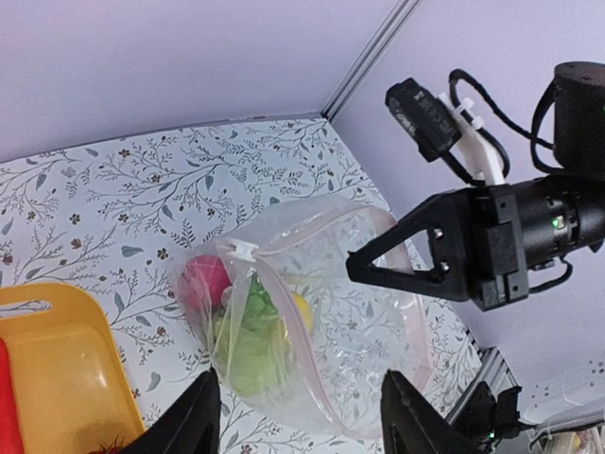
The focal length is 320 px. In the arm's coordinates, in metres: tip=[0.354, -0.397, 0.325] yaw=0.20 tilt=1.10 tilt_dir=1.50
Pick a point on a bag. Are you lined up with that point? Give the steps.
Bag: at (280, 271)
Going straight down, the gripper lands at: (179, 398)
Gap right in the image ≈ 0.014 m
Gap up in the image ≈ 0.065 m
Image right, in the arm's axes = (cos(yaw), sin(yaw)) = (cos(0.20), sin(0.20)) = (0.980, 0.199)
Image up, in the arm's axes = (-sin(yaw), cos(yaw)) = (-0.199, 0.980)
Move = gap right · image right + gap up · image up = 0.014 · (0.980, 0.199) + 0.065 · (-0.199, 0.980) = (0.001, 0.066) m
New position = tip + move = (0.354, -0.397) + (0.001, 0.066) = (0.355, -0.331) m
Length of the move = √(0.001² + 0.066²) = 0.066 m
Lined up (within 0.02 m)? 0.066 ≥ 0.02, so no
